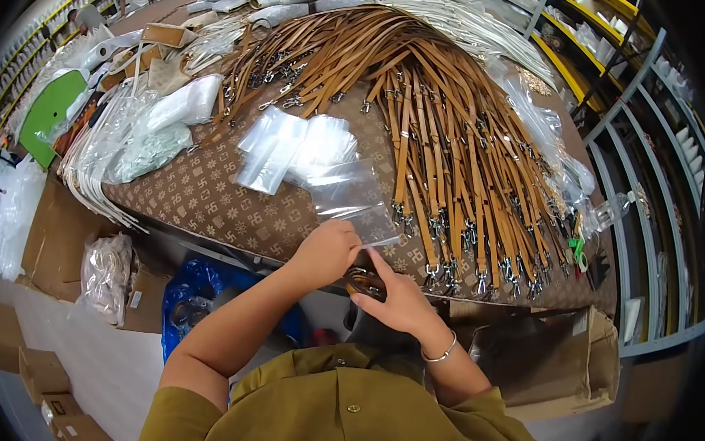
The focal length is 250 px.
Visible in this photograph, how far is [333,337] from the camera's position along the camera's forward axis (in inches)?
35.72

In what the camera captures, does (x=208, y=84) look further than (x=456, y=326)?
No

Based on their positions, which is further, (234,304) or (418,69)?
(418,69)

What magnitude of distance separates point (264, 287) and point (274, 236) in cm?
13.0

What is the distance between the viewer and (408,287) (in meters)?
0.325

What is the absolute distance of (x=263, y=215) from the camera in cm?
41.2

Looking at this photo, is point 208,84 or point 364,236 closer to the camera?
point 364,236

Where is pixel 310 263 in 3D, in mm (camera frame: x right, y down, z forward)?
(-53, 54, 312)

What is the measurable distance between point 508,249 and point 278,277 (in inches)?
16.28

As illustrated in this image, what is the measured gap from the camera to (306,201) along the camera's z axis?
43.2 cm

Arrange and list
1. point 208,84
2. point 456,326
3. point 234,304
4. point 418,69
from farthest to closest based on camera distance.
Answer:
point 456,326
point 418,69
point 208,84
point 234,304

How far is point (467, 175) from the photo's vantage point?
472 mm

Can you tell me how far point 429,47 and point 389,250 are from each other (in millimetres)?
537

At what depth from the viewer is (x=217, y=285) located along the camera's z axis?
34.28 inches

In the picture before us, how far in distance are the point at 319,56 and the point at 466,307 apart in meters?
0.971

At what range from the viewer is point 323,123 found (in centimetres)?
47.7

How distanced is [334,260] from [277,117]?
13.37 inches

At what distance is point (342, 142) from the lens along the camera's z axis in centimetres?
45.8

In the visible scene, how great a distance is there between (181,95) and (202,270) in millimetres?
752

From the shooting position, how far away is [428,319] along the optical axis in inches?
12.13

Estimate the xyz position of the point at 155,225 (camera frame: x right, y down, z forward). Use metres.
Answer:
(-0.889, 0.019, 0.878)

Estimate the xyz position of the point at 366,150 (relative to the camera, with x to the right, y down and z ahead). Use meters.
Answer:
(0.030, -0.141, 0.492)

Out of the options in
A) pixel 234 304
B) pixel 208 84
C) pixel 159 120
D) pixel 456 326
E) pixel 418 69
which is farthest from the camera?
pixel 456 326
